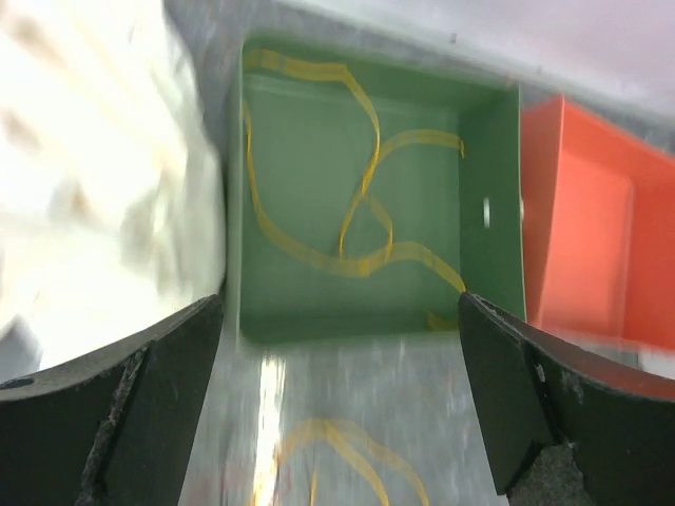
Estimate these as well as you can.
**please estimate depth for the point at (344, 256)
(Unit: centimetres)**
approx. 30.4 centimetres

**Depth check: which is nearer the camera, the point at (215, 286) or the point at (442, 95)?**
the point at (215, 286)

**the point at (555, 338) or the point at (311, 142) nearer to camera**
the point at (555, 338)

